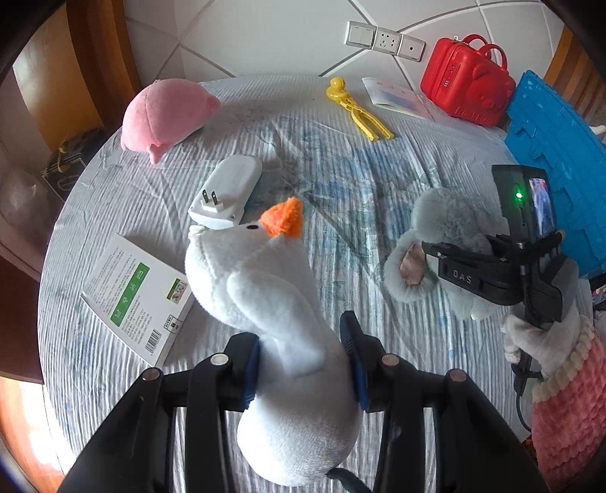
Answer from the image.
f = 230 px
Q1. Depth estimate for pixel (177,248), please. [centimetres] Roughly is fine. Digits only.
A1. 25

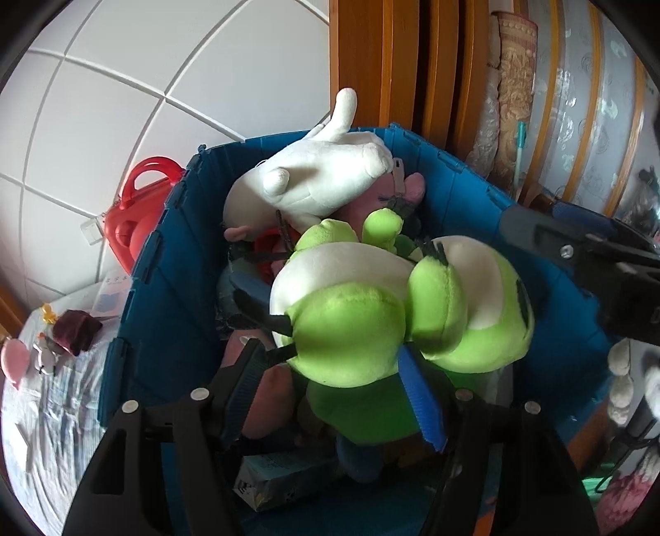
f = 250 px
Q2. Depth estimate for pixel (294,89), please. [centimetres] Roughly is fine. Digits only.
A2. 53

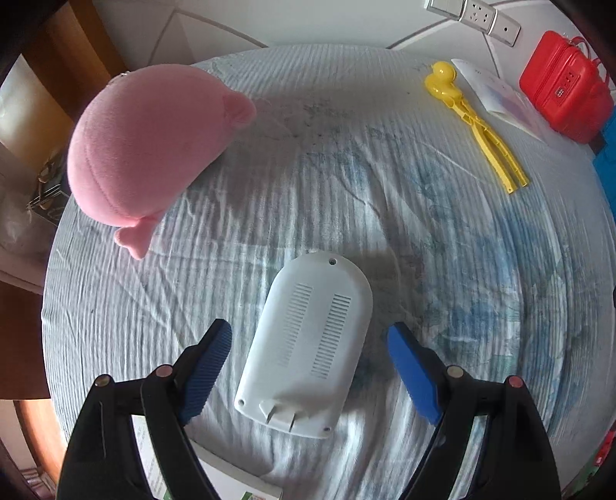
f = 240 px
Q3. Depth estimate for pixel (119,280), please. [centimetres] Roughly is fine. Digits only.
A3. 17

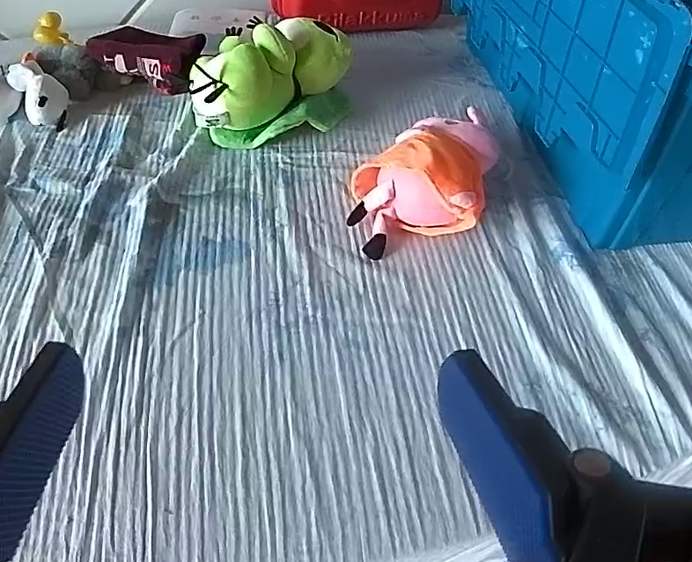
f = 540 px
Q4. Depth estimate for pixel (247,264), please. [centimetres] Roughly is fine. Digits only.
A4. 52

